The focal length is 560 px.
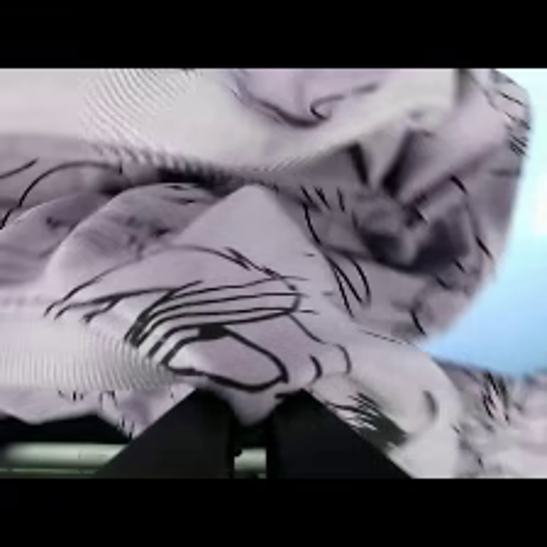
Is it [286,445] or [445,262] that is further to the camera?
[445,262]

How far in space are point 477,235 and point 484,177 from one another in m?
0.04

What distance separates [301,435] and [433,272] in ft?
0.75

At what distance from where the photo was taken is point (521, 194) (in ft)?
1.12

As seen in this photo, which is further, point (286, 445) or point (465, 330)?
point (465, 330)

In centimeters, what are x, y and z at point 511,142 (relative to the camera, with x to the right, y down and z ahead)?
(15.1, -8.9, 31.1)

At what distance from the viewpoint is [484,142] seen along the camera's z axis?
30.1cm

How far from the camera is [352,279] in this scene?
12.91 inches

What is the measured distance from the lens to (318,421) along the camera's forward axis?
14.7cm

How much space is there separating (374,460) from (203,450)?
0.04m

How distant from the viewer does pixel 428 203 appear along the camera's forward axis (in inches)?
12.80

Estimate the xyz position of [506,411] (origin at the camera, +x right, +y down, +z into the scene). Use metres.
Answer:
(0.165, 0.066, 0.345)

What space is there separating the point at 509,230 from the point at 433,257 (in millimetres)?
48

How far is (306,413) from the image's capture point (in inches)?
5.98

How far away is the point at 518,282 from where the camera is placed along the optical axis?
0.36 metres

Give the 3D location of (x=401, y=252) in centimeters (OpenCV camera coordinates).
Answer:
(9.7, -3.0, 33.4)

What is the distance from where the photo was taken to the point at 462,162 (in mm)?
309

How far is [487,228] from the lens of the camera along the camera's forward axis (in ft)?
1.09

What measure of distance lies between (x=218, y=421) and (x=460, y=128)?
226 millimetres

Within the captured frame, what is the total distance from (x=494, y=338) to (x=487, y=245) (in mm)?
69

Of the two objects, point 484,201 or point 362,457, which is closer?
point 362,457
